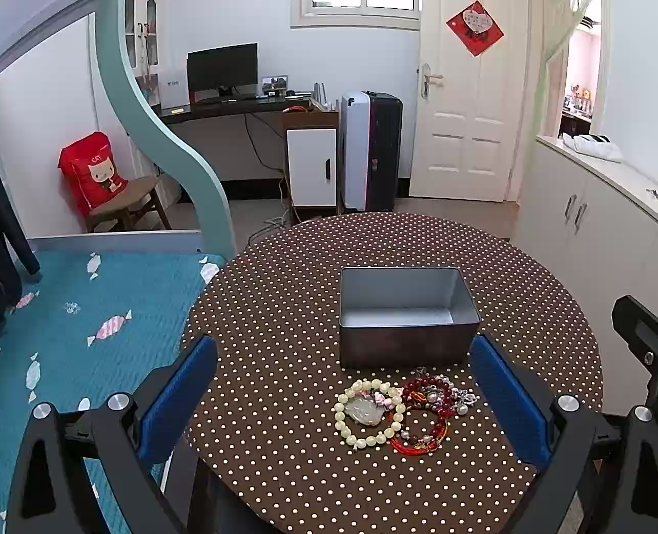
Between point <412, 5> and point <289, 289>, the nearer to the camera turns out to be point <289, 289>.
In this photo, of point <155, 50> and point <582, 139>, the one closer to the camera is point <582, 139>.
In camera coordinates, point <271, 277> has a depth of 459 mm.
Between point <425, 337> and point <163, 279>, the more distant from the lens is point <163, 279>.
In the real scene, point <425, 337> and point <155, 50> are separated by 2477 mm, point to point.
